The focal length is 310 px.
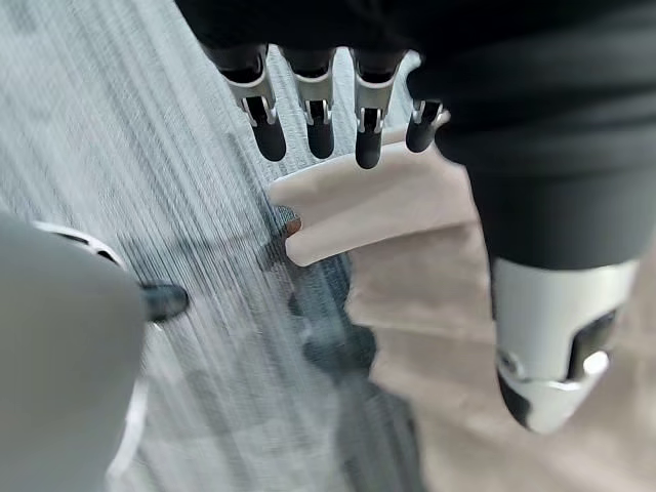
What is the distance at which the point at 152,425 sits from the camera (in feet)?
1.764

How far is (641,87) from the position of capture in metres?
0.049

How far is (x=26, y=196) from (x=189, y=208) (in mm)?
222

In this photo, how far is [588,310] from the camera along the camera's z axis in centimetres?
7.1

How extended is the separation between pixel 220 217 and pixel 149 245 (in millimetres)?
125

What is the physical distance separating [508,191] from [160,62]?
0.655m

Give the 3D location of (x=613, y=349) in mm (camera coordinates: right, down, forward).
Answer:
(254, 86, 284)

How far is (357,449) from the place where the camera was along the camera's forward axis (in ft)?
2.364

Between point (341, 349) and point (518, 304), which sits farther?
point (341, 349)

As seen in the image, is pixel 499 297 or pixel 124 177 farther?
pixel 124 177

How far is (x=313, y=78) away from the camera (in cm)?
13.7

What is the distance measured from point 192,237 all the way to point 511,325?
55.9 centimetres

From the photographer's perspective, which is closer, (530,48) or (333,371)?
(530,48)

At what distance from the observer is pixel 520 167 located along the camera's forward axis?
61 millimetres

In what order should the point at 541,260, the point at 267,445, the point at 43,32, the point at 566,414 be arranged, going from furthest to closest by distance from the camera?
1. the point at 267,445
2. the point at 43,32
3. the point at 566,414
4. the point at 541,260

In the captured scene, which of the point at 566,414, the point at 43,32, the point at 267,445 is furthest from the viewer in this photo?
the point at 267,445

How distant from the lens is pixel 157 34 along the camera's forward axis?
527 millimetres

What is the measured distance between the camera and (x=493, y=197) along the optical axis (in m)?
0.070

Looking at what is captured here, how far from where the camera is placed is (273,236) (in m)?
0.612

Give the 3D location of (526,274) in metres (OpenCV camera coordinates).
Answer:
(0.045, 0.004, 0.074)

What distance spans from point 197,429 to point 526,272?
0.653 metres

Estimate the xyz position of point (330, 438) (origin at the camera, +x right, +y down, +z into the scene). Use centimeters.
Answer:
(-1.3, 40.2, 68.5)
